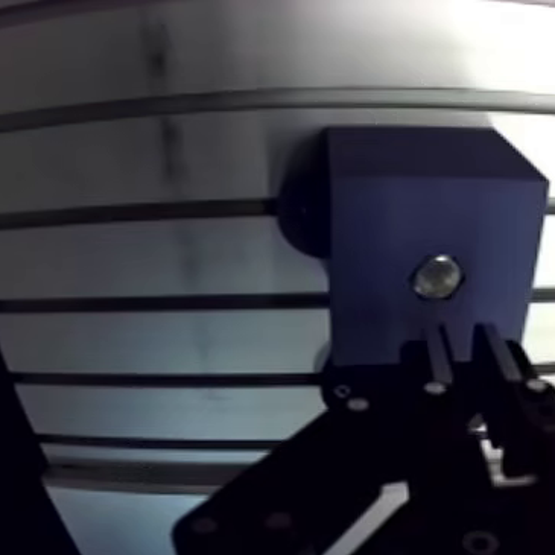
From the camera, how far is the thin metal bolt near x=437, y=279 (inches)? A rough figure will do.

Around 8 inches

